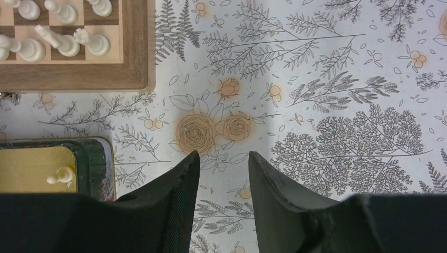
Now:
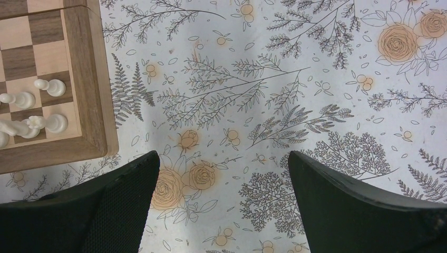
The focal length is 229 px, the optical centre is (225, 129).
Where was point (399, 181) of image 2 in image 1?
[429, 163]
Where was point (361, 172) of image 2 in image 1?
[394, 148]
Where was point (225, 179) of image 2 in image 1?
[259, 134]
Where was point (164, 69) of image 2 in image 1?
[214, 10]
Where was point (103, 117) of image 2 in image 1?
[148, 48]
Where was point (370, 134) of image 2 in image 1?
[411, 112]
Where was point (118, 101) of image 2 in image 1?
[161, 37]
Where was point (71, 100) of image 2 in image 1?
[116, 23]
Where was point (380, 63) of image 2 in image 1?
[438, 42]
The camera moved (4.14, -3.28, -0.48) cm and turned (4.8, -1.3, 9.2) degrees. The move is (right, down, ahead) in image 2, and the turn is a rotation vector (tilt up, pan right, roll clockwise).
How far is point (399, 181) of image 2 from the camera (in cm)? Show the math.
Match in image 1: (429, 163)
Lens distortion: small
Without the rotation = (429, 163) rotated by (-4.8, 1.3, -9.2) degrees = (445, 149)
Parallax in x = 445 - 399 = 46 px
Pixels from centre = 445 - 225 = 220 px
Depth = (focal length · move right - pixels from centre · move ahead) / parallax = (229 · 4.14 - 220 · (-0.48)) / 46 = (948.06 - (-105.6)) / 46 = 1053.66 / 46 = 22.9 cm
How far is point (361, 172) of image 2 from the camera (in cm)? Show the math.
Match in image 1: (394, 148)
Lens distortion: small
Without the rotation = (394, 148) rotated by (-4.8, 1.3, -9.2) degrees = (406, 139)
Parallax in x = 406 - 361 = 45 px
Pixels from centre = 406 - 225 = 181 px
Depth = (focal length · move right - pixels from centre · move ahead) / parallax = (229 · 4.14 - 181 · (-0.48)) / 45 = (948.06 - (-86.88)) / 45 = 1034.94 / 45 = 23.0 cm
